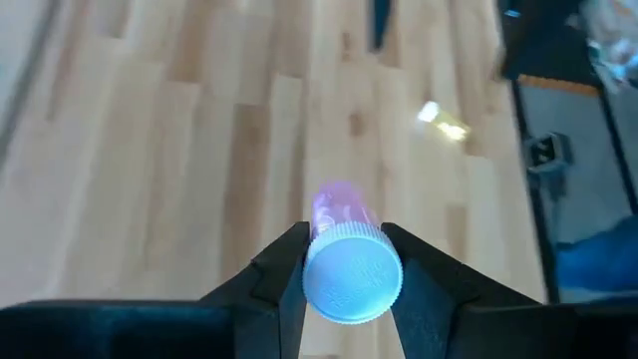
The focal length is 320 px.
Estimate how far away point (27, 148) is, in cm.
31.4
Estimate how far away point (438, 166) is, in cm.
42.2
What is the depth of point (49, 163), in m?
0.32
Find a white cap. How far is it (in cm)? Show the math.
Location: (353, 270)
Endpoints: (343, 323), (363, 224)
Size in pixels = sqrt((363 - 343)^2 + (323 - 224)^2) = 101 px
Real size: about 2.6 cm
Depth = focal length * real size / size in pixels = 320 * 2.6 / 101 = 8.2 cm
